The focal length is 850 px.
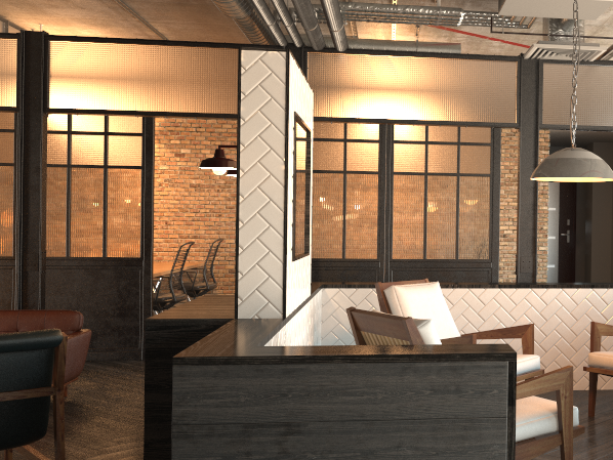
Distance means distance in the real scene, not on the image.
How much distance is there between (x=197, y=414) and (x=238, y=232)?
1320 mm

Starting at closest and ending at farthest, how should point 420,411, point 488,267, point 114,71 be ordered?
point 420,411 → point 114,71 → point 488,267

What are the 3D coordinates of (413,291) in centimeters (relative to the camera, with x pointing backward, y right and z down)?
(-557, 69, 40)

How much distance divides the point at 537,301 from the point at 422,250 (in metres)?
2.01

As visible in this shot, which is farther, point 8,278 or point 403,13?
point 8,278

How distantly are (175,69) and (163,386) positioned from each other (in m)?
3.69

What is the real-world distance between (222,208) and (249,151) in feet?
26.1

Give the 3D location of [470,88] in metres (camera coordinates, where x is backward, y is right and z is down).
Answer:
(-7.14, 1.36, -1.20)

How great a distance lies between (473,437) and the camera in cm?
301

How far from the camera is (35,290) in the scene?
747 cm

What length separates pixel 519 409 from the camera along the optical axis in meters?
3.82

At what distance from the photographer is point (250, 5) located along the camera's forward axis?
6.38m

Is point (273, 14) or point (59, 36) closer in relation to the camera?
point (273, 14)

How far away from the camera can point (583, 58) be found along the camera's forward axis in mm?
6977

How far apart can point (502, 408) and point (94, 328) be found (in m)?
6.08

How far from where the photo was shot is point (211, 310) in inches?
183

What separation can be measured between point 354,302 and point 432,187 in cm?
215

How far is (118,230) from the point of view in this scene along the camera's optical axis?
8492mm

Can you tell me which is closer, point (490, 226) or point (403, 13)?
point (403, 13)

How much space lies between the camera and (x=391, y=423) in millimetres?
3036

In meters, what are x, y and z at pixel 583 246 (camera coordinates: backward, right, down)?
(-14.23, 4.75, 0.29)

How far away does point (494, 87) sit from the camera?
7.12 meters

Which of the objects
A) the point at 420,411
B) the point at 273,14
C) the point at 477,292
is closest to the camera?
the point at 420,411
